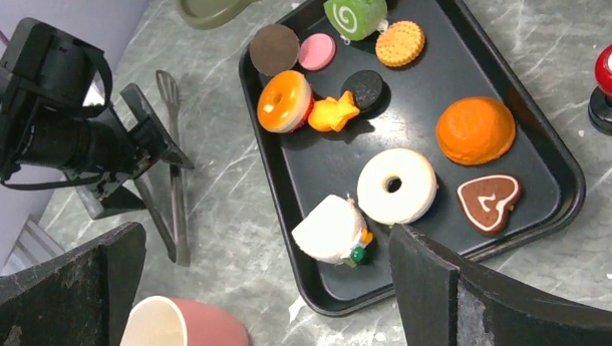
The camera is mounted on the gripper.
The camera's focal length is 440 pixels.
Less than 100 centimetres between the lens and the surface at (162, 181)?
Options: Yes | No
Yes
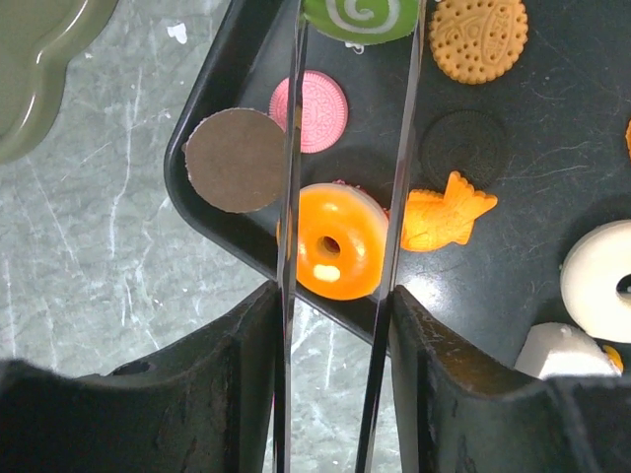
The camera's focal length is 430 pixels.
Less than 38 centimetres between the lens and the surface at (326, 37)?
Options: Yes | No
Yes
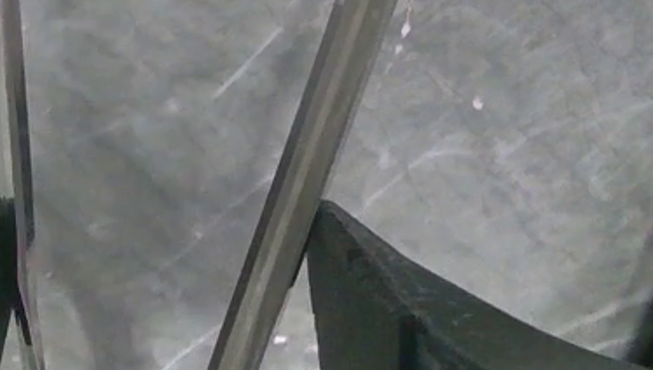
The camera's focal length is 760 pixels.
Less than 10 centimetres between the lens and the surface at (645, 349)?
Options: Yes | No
No
